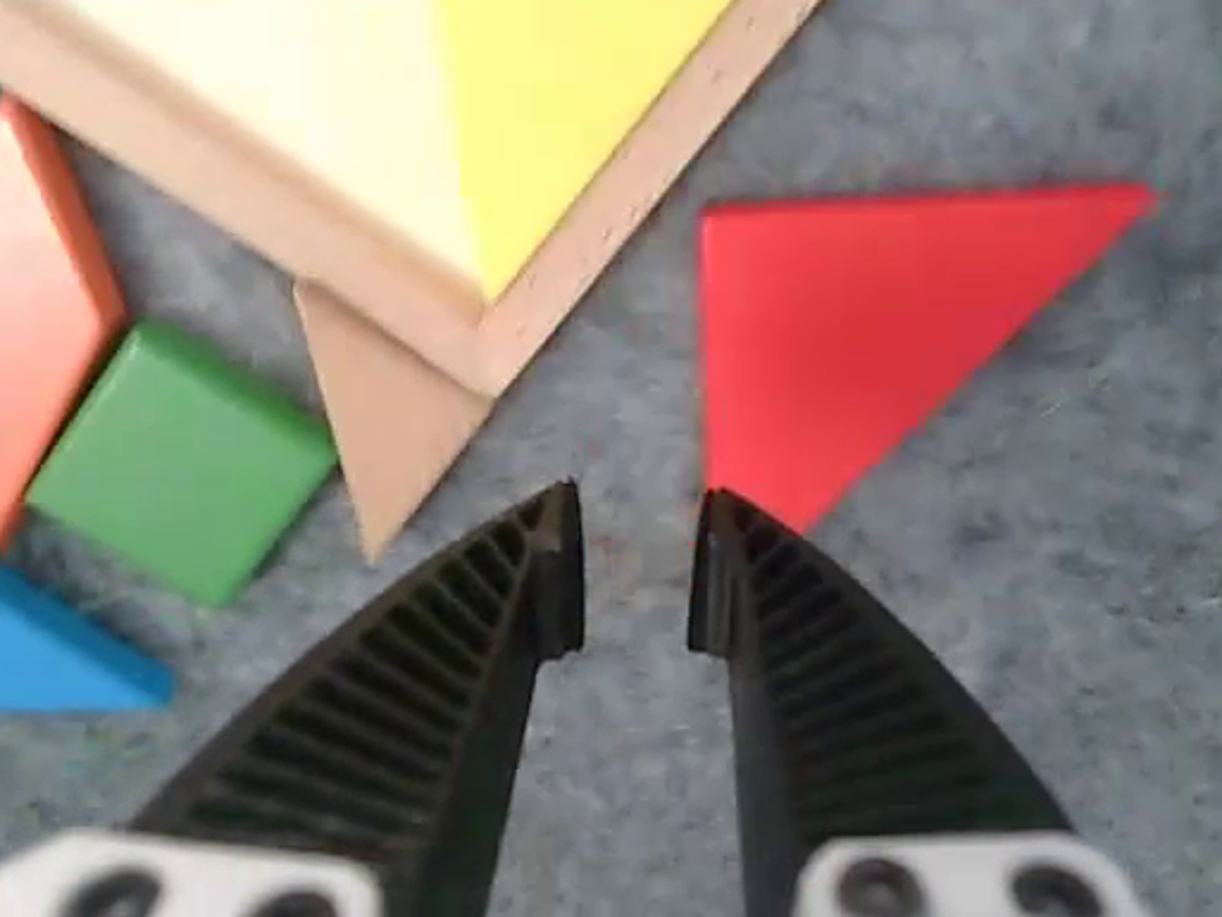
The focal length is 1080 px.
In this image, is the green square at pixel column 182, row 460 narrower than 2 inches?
yes
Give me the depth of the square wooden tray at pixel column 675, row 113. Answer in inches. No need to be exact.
6 inches
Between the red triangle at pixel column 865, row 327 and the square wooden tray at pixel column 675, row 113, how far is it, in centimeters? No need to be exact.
4 centimeters
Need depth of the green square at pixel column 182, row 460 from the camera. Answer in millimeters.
168 millimeters
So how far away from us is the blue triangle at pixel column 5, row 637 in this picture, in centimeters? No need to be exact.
18 centimeters
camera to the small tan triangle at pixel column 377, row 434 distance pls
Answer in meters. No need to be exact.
0.17 meters
